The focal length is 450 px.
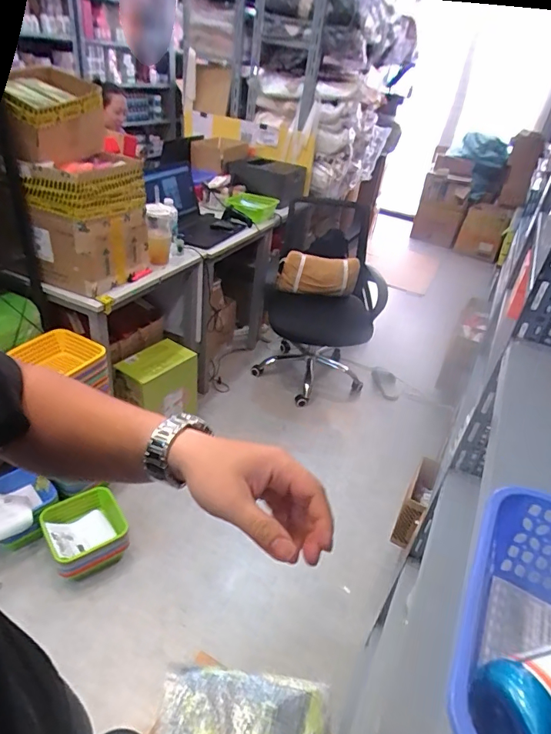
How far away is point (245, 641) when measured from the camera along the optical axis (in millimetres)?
1349

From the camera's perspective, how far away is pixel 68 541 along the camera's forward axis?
4.562 feet

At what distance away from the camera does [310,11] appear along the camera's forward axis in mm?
2032

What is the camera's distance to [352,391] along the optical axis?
7.402 feet

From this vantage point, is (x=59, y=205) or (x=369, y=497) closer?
(x=59, y=205)

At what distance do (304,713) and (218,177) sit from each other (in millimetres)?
2101

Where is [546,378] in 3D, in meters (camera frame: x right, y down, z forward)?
(0.477, 0.020, 0.793)

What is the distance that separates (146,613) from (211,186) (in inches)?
72.29

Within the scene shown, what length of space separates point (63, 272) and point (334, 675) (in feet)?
4.67

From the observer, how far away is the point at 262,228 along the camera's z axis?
7.383 feet

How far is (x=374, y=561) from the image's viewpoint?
1555 millimetres

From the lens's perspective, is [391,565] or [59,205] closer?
[59,205]

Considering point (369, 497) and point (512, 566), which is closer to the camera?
point (512, 566)

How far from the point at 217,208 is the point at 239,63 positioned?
2.796 ft

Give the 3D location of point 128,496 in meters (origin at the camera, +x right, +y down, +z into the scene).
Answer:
(-0.535, 0.473, 1.644)

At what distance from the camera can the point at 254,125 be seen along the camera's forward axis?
254.0 cm

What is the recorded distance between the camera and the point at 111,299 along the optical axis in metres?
1.40

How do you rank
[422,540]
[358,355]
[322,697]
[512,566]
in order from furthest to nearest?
[358,355] > [422,540] > [322,697] > [512,566]

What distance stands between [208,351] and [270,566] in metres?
0.95

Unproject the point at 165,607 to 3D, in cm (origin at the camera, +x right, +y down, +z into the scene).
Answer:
(-33.5, 73.0, 136.7)

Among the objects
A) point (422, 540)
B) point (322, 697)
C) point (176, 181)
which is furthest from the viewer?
point (176, 181)

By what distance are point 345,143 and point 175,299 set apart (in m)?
1.34

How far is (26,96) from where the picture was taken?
124.1 cm
